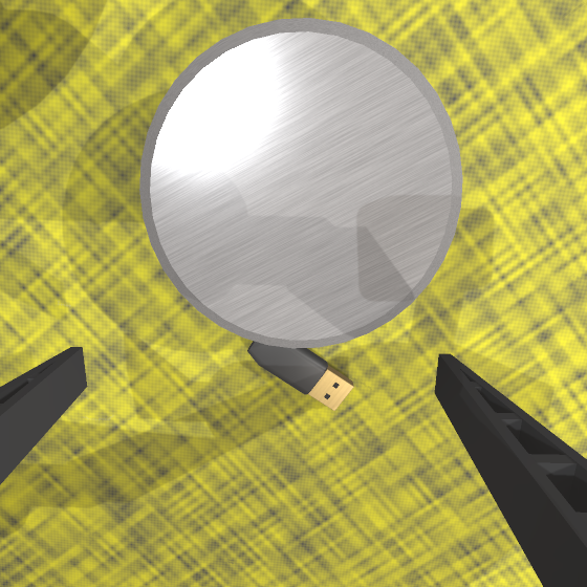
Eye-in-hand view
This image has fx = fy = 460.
Which one's further back, the can near (301, 182) or the plug near (303, 372)?
The plug
Which one's further back, the point at (162, 545) or the point at (133, 275)?
The point at (162, 545)
Which one's further back, the point at (14, 484) or the point at (13, 131)?
The point at (14, 484)
distance from the plug near (303, 372) to the can near (301, 182), in mm? A rough figure will do.
71 mm
Given 290 mm, is the point at (95, 463) nearer the camera than that?
Yep
